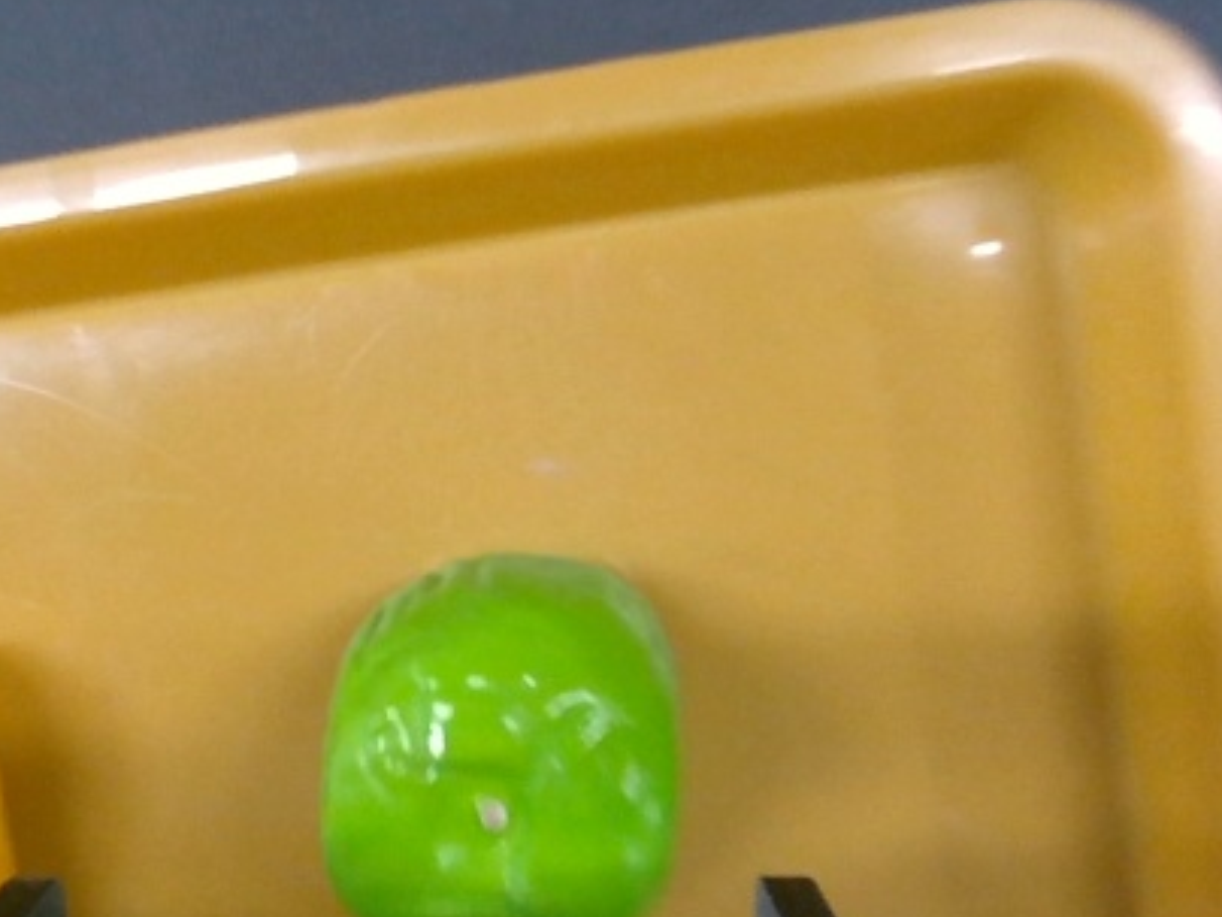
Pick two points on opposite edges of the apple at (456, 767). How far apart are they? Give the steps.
Real size ≈ 6.0 cm
Opposite edges: (325, 767), (679, 767)
Size in the image = 679 - 325 = 354 px
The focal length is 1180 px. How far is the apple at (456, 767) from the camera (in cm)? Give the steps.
Depth = focal length × real size / size in the image = 1180 × 6.0 / 354 = 20.0 cm
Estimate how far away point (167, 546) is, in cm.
25.7
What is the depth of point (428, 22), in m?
0.247
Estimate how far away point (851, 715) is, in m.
0.250
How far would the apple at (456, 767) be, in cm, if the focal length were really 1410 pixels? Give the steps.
Depth = focal length × real size / size in the image = 1410 × 6.0 / 354 = 23.9 cm
